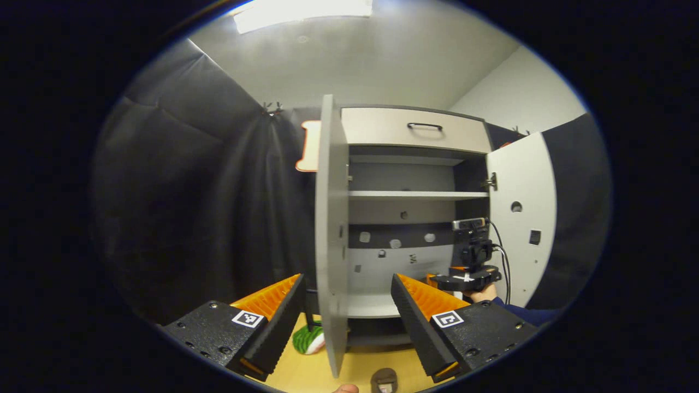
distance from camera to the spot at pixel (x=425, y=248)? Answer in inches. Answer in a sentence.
The estimated depth of the spot at pixel (x=425, y=248) from the camera is 28.3 in.
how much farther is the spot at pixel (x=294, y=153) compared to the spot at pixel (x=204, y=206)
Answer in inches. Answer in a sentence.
Along the optical axis, the spot at pixel (x=294, y=153) is offset behind the spot at pixel (x=204, y=206) by 18.5 in.
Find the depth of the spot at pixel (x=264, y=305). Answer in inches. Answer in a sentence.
The picture puts the spot at pixel (x=264, y=305) at a depth of 3.5 in.
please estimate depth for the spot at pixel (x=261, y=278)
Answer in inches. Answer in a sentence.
The estimated depth of the spot at pixel (x=261, y=278) from the camera is 26.4 in.
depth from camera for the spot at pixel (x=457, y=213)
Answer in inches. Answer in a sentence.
The z-distance from the camera to the spot at pixel (x=457, y=213) is 27.1 in.
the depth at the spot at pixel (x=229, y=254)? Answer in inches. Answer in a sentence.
Relative to the camera, the spot at pixel (x=229, y=254) sits at a depth of 19.6 in.
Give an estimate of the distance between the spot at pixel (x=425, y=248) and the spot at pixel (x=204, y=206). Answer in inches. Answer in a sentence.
The distance from the spot at pixel (x=425, y=248) to the spot at pixel (x=204, y=206) is 35.2 in.
